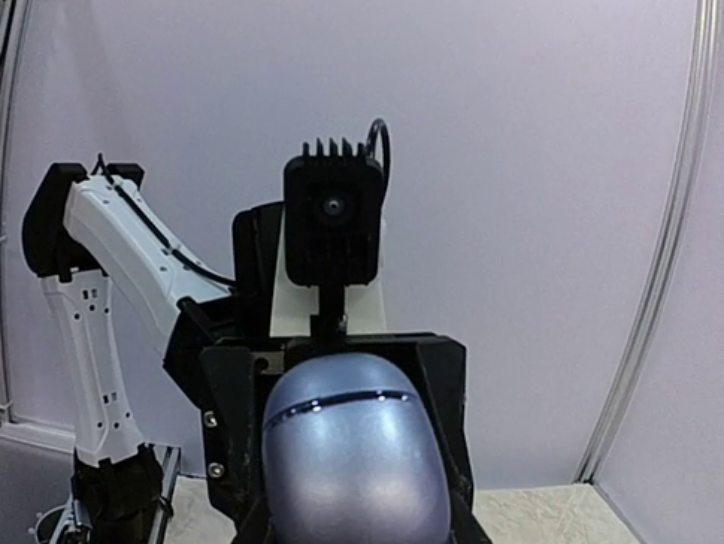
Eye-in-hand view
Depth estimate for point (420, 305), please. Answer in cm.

~72.0 cm

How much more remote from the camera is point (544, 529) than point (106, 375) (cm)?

~23.6 cm

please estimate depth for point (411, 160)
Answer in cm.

~65.8 cm

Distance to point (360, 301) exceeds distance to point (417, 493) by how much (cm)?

~15.9 cm

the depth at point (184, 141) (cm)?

~60.4 cm

